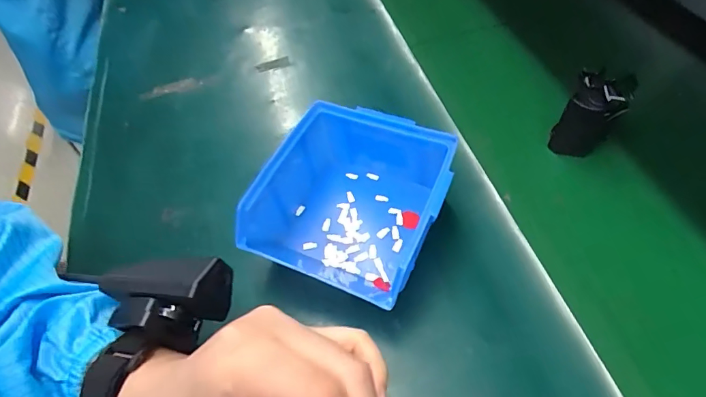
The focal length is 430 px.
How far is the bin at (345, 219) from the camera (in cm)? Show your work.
Edges: (262, 167), (426, 236)
Actual size ≈ 13.5 cm
Size in the image = √((426 - 262)² + (236 - 167)²) = 178 px
Depth = focal length · actual size / size in the image = 430 · 13.5 / 178 = 32.6 cm
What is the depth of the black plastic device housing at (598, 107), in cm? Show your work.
Edges: (603, 69), (560, 154)
Actual size ≈ 8.0 cm
Size in the image = √((603 - 560)² + (154 - 69)²) = 95 px
Depth = focal length · actual size / size in the image = 430 · 8.0 / 95 = 36.2 cm
